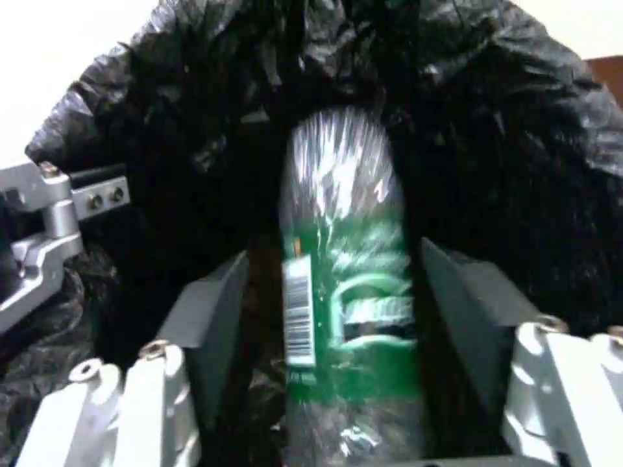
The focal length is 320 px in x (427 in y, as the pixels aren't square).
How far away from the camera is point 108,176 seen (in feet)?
0.538

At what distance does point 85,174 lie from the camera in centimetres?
15.5

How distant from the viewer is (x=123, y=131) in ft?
0.535

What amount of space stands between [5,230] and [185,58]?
0.318 ft

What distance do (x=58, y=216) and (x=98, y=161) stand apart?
0.028m

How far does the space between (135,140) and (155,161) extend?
0.014 meters

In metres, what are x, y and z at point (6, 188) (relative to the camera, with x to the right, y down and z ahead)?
(-0.127, -0.013, 0.132)

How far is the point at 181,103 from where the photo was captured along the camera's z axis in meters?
0.169

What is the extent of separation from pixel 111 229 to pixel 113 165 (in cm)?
2.7

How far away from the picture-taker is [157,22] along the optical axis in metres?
0.148

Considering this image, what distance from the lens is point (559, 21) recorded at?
0.713m

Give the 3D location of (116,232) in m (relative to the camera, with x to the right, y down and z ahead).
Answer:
(-0.109, 0.001, 0.178)

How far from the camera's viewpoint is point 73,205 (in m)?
0.151

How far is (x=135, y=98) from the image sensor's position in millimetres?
158

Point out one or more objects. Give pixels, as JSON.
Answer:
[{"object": "bottle", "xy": [347, 291]}]
